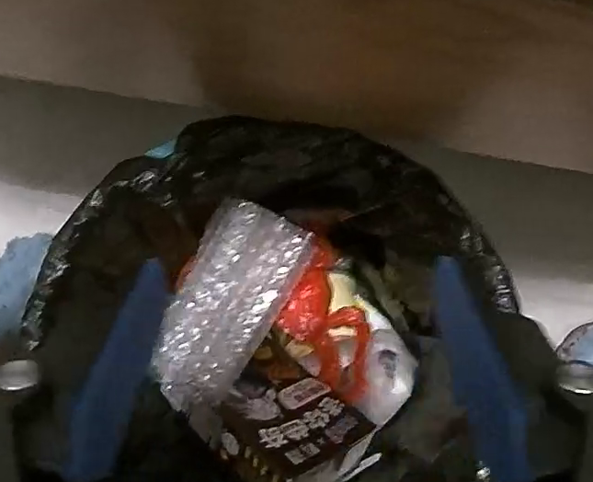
What's the camera's distance to the trash bin seen at [108, 226]? I need it in metres. Number only.
Answer: 0.322
Could you check which is nearer to the camera, the point at [376, 171] or the red-orange plastic wrapper seen at [325, 327]?
Answer: point at [376, 171]
Which has more distance from the camera: the dark brown printed carton seen at [292, 433] or the point at [14, 425]?
Answer: dark brown printed carton seen at [292, 433]
need distance the red-orange plastic wrapper seen at [325, 327] to the dark brown printed carton seen at [292, 433]
I need it in metres. Number only.
Answer: 0.086
How far are the point at [424, 86] and the trash bin seen at [108, 226] from each other? I need it in metres. Number only.
Answer: 0.199
What depth does the camera see the point at [322, 205] at? I need it in metres. Number only.
Answer: 0.359
